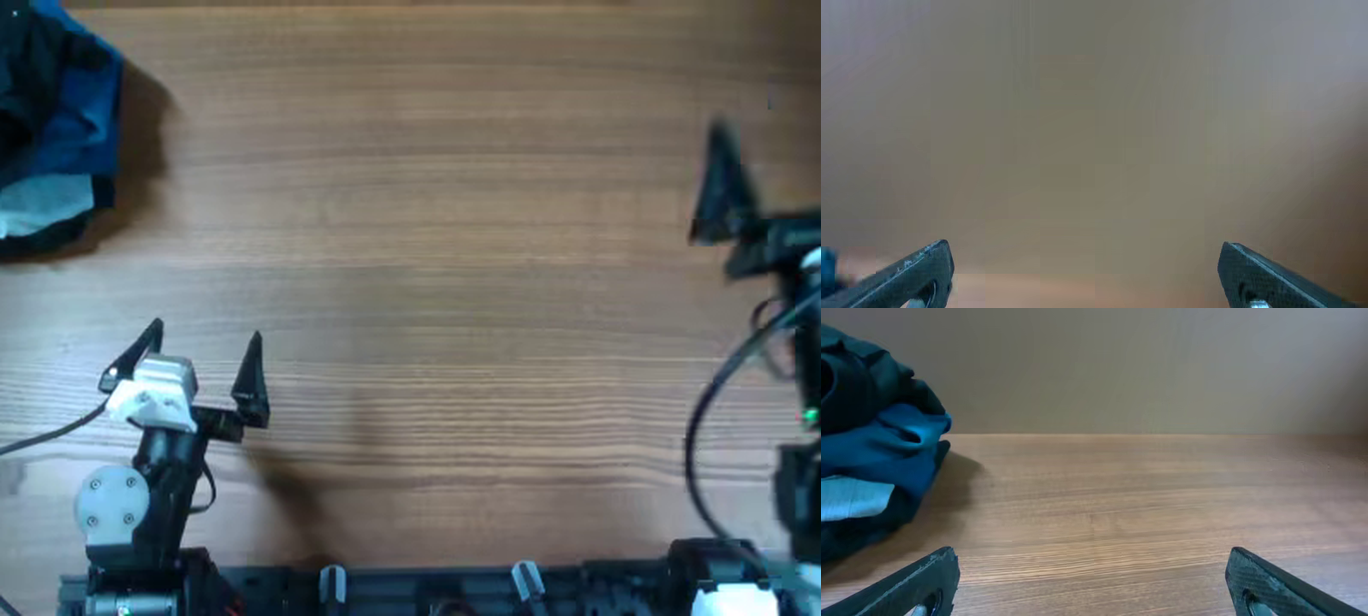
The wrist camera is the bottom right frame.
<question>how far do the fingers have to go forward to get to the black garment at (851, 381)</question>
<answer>0.198 m</answer>
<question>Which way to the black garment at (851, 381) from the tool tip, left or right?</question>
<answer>Left</answer>
